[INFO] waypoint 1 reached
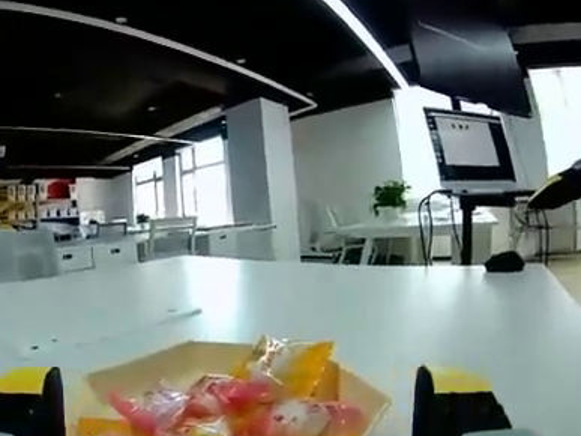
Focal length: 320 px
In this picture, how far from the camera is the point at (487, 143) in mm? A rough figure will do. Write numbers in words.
Eight hundred forty-three millimetres.
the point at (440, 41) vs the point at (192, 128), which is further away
The point at (192, 128).
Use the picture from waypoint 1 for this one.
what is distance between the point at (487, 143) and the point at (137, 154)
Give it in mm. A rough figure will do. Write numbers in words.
Five thousand seven hundred seventy-two millimetres.
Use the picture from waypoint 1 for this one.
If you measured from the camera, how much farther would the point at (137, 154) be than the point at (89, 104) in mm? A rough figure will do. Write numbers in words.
One thousand seven hundred eighty-five millimetres.
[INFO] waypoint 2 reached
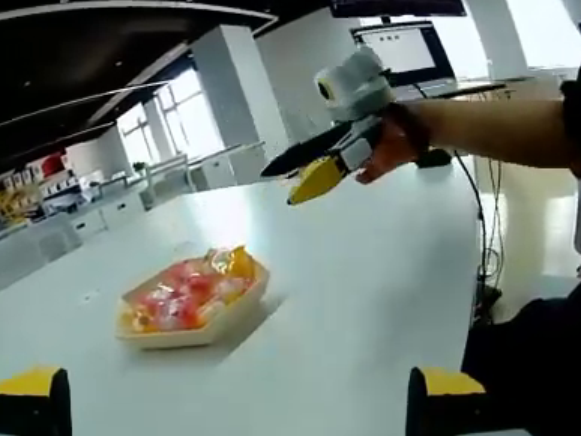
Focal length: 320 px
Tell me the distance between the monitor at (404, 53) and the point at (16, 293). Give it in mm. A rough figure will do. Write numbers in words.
One thousand four hundred seventeen millimetres.
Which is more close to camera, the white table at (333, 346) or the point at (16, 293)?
The white table at (333, 346).
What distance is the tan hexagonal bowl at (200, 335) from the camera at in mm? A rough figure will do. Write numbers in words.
Two hundred eighty-eight millimetres.
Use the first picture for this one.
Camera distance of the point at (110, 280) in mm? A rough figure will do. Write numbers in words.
Seven hundred ten millimetres.
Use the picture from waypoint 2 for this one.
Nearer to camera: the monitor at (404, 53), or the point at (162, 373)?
The point at (162, 373).
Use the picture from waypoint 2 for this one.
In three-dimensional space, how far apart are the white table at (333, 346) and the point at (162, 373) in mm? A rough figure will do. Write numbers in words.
One hundred seventy-one millimetres.
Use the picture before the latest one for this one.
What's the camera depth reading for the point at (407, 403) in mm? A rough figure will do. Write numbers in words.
Two hundred four millimetres.
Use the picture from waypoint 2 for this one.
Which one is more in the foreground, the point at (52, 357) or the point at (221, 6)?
The point at (52, 357).
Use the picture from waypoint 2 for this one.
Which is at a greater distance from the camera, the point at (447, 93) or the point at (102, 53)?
The point at (102, 53).
